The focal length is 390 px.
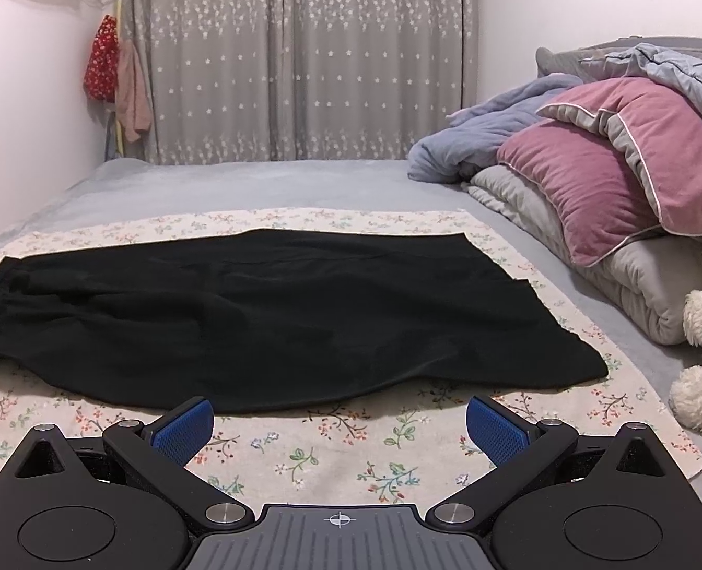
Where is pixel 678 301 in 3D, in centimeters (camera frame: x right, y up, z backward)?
(41.5, -1.3, -36.8)

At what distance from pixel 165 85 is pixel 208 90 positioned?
0.272 meters

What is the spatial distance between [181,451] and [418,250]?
1.837 ft

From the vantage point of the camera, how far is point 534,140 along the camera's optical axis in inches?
28.96

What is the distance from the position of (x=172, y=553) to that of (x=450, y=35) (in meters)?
2.568

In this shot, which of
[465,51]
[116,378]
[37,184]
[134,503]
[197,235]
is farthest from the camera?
[465,51]

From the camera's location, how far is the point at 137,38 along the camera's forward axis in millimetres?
1779

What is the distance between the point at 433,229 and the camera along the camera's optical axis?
2.494ft

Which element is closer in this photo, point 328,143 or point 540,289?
point 540,289

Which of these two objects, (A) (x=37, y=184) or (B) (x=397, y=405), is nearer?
(B) (x=397, y=405)

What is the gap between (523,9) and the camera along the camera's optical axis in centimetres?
148.9

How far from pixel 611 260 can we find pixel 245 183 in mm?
1013

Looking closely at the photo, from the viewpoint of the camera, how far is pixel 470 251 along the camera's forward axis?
0.623m

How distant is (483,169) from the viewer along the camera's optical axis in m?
1.017

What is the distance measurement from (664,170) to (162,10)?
2.519 metres

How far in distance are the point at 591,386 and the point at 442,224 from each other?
511 millimetres

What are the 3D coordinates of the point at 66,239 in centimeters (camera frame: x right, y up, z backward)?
(-66.4, 11.6, -73.8)

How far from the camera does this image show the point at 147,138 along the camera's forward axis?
78.67 inches

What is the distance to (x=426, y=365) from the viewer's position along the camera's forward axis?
14.05 inches

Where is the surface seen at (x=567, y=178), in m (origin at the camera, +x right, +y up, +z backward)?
(0.366, 0.185, -0.577)

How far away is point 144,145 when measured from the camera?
6.589ft

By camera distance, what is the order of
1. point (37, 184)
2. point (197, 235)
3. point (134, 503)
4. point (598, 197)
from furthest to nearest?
point (37, 184)
point (197, 235)
point (598, 197)
point (134, 503)

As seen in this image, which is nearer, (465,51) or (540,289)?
(540,289)
